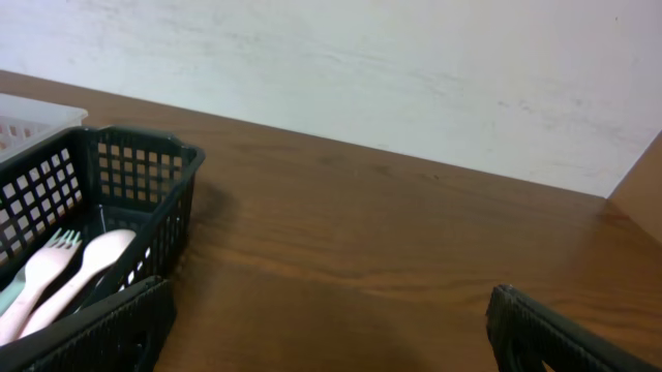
With respect to the TCP, which is closer, the white plastic spoon @ column 104, row 249 or the black basket @ column 99, row 181?
The white plastic spoon is nearer.
I need the distance between the fingertips and the fork @ column 47, row 264. (Unit: centimeters)
Looks like 27.3 cm.
